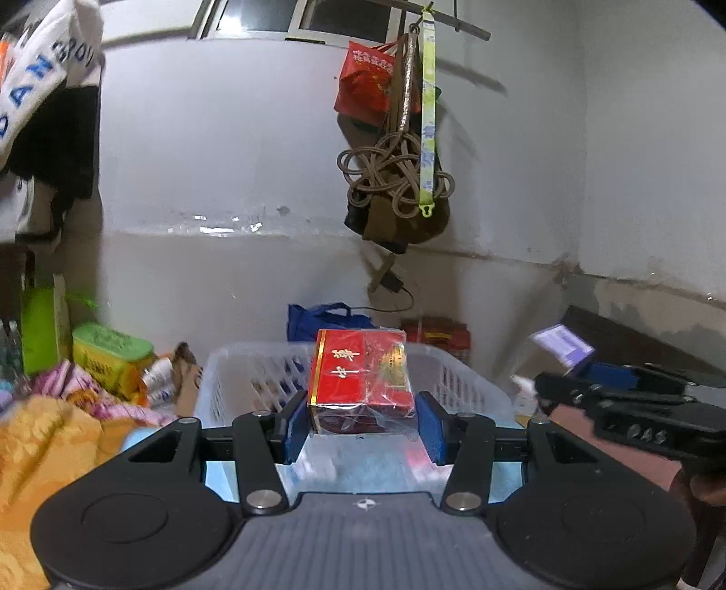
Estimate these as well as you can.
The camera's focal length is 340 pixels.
From the camera, how far is point [595, 270]?

The distance from the camera to point [595, 270] is 1144 millimetres.

hey which is further back, the red box at [361, 381] or the white basket at [458, 379]

Between the red box at [361, 381] and the white basket at [458, 379], the object deeper in the scene is the white basket.

What's the spatial distance between the red box at [361, 381] and the white basket at [458, 379]?

A string stretched from the red box at [361, 381] to the white basket at [458, 379] would measure 260 millimetres.

Tell me how far into the scene point [287, 301] sits, measured from the camera.

Seen from the camera, point [287, 301] lies at a depth of 1034 millimetres.

